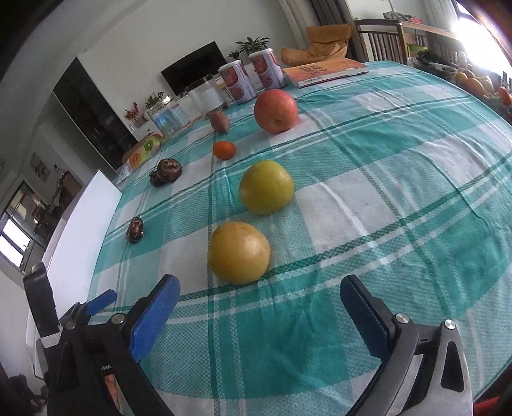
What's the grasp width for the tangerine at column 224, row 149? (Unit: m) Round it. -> around 0.04 m
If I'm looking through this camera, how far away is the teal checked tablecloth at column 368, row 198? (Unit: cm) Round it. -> around 16 cm
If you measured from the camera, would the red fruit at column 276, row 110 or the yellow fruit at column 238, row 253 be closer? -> the yellow fruit
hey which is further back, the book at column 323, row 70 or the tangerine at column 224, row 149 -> the book
